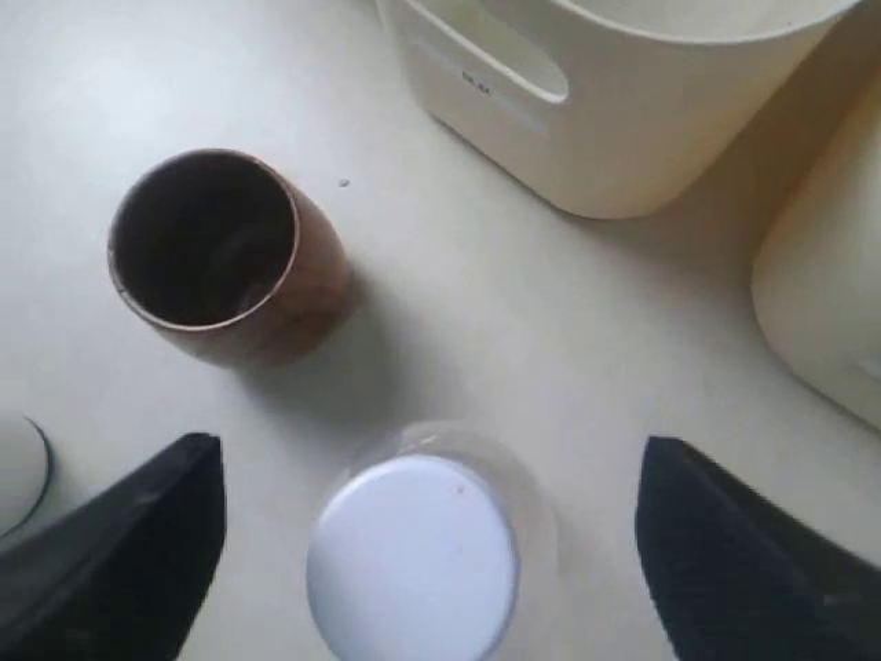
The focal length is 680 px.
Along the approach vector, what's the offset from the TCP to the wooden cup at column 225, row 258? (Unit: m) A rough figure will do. 0.17
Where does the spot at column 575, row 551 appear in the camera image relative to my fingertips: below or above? below
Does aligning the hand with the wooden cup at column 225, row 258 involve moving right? no
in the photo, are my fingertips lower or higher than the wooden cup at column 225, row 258 lower
